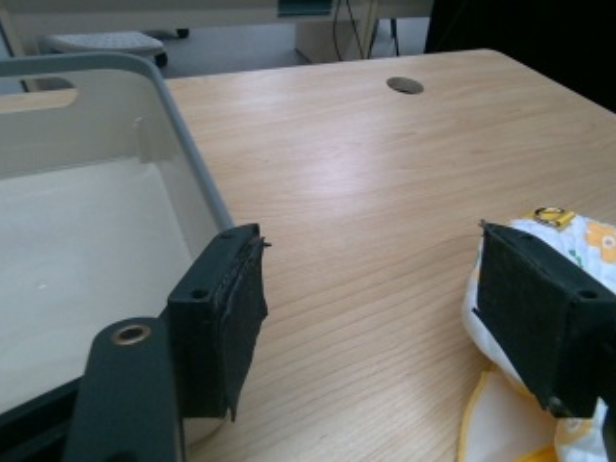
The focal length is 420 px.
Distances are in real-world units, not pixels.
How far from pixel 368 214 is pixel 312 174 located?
0.221ft

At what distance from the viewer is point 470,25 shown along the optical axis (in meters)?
1.327

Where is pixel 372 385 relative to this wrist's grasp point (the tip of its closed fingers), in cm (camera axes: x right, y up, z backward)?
(2.2, -8.0, -12.2)

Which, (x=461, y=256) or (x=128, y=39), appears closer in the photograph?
(x=461, y=256)

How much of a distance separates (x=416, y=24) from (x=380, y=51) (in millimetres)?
424

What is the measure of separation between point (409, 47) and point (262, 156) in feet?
5.939

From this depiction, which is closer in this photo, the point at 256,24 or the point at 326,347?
the point at 326,347

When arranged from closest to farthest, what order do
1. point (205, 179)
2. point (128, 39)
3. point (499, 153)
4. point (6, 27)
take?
point (205, 179) → point (499, 153) → point (6, 27) → point (128, 39)

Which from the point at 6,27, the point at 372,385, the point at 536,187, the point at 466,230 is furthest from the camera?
the point at 6,27

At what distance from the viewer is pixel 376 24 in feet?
5.396

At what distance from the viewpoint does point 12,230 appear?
295 millimetres

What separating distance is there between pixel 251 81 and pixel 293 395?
387 mm

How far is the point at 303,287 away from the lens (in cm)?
28.2

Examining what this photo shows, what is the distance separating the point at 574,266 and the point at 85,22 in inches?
57.51

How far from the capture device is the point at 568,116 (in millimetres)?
518

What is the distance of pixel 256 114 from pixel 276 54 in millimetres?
1674

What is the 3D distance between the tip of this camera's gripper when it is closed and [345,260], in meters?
0.190

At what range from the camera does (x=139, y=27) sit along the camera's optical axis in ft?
4.230

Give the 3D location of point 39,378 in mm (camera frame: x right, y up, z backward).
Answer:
(-140, -77, -224)

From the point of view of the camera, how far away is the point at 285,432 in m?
0.213

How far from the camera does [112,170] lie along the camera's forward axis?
0.349 m

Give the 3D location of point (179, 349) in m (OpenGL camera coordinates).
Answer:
(-0.022, -0.020, -0.072)

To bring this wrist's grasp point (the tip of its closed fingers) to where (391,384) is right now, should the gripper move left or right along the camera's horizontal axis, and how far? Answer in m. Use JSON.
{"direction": "right", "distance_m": 0.033}

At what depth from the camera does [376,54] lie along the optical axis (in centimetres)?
185.5

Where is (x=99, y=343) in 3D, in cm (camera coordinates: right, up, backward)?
(-3.2, -1.7, -6.5)

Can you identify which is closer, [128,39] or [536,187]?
[536,187]

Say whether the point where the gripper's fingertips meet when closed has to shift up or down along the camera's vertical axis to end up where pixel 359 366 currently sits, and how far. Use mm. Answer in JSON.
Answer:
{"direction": "down", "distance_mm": 72}
